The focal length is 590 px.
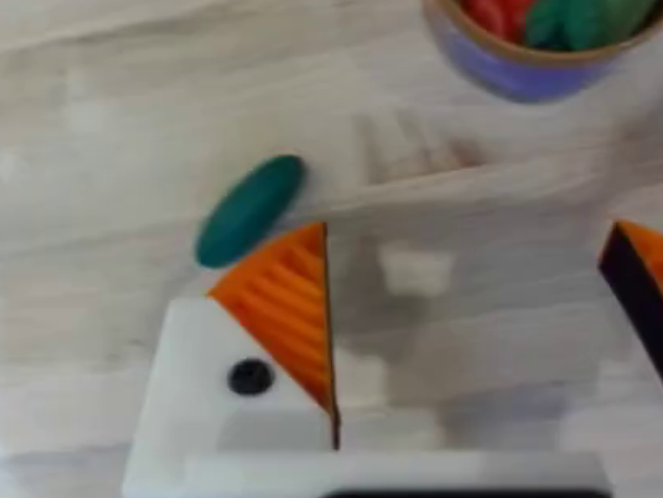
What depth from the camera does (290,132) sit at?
1.325 ft

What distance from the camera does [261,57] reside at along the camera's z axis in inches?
16.34

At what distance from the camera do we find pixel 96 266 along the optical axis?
412mm

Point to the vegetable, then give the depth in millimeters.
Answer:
[250,208], 362 millimeters

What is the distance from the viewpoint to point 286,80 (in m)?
0.410

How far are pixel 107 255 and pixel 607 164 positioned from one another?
1.104ft

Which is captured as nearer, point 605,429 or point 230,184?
point 605,429

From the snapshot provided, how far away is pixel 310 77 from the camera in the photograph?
0.408m

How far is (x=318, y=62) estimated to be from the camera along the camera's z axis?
1.341 feet

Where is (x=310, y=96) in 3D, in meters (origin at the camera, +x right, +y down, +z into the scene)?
(-0.015, -0.105, 0.406)

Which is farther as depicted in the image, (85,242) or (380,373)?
(85,242)

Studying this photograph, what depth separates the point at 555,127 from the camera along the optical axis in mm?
380

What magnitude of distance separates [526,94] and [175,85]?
0.241 meters

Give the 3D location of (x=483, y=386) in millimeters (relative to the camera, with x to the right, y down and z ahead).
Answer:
(93, 84, 363)

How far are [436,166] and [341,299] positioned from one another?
10.7 cm

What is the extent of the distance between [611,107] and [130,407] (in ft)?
1.214

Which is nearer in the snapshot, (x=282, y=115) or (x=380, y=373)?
(x=380, y=373)

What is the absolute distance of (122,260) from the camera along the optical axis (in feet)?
1.344
